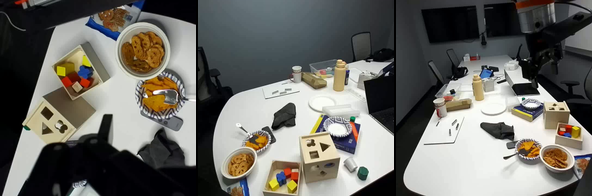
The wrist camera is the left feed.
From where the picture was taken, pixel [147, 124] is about 657 millimetres away.
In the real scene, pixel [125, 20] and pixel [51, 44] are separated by 275 millimetres, point to point.
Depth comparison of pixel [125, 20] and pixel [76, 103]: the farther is pixel [76, 103].
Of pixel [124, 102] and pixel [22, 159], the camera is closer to pixel [124, 102].
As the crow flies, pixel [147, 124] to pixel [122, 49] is 265 millimetres.
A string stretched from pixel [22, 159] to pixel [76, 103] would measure 459 millimetres.
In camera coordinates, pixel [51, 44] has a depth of 706 millimetres.
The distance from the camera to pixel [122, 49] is 568 millimetres.
